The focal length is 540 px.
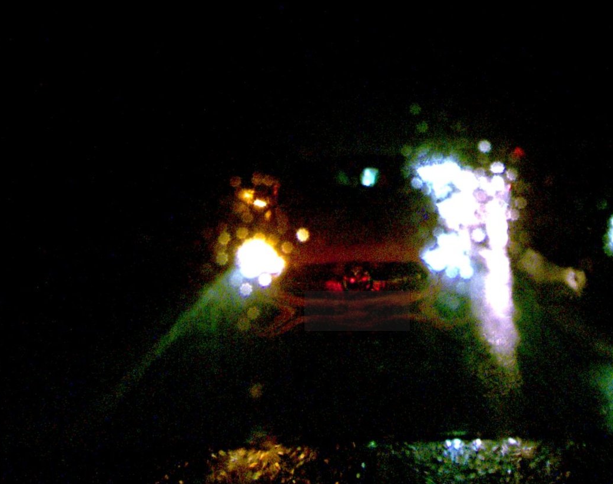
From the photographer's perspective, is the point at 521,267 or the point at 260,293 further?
the point at 521,267

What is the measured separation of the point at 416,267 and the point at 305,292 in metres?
0.81

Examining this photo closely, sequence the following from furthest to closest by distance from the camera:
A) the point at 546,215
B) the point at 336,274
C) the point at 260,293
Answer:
1. the point at 546,215
2. the point at 260,293
3. the point at 336,274

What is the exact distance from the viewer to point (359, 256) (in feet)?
13.2

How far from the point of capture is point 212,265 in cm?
789

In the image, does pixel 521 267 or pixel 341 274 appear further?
pixel 521 267

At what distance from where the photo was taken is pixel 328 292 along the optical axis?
3.83 metres

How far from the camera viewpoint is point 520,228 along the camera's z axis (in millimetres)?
7184

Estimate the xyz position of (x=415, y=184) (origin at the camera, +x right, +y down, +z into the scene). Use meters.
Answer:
(1.11, -0.57, 5.40)

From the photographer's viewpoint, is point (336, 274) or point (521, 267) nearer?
point (336, 274)

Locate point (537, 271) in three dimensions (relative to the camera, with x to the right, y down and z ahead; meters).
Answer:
(3.13, 0.44, 7.08)

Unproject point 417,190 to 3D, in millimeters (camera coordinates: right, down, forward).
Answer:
(1107, -506, 5293)

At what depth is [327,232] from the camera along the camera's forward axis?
4.61 metres

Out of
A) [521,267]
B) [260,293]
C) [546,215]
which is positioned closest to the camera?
[260,293]

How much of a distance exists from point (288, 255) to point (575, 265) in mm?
3295

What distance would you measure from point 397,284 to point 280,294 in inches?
32.1

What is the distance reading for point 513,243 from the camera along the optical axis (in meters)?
7.72

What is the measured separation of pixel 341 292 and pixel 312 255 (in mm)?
428

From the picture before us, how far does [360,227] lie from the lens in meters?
4.70

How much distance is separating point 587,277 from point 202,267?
5089 mm

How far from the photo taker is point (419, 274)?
390 cm

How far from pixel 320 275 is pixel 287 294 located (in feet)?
0.85

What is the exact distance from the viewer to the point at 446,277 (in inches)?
164
